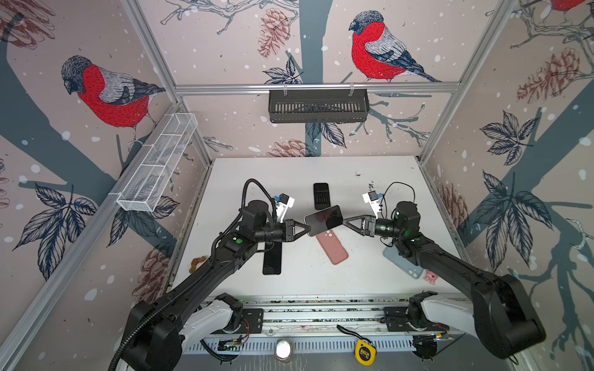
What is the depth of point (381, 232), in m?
0.706
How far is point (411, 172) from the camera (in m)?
1.181
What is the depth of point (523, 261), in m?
0.684
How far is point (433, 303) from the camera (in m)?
0.615
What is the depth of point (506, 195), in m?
0.736
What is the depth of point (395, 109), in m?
1.057
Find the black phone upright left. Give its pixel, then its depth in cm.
(274, 269), 85.7 cm
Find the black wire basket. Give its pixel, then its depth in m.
(286, 105), 0.958 m
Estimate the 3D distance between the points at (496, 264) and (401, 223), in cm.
44.5
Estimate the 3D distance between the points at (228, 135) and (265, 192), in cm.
58.8
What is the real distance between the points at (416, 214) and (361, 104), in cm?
52.7
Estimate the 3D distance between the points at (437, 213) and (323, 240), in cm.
54.8
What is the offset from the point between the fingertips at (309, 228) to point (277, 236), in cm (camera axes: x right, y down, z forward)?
-9.6, 0.8, -7.2
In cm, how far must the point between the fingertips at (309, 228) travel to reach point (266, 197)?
17.5
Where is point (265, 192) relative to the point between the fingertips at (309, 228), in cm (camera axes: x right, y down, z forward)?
-14.0, -12.1, -2.5
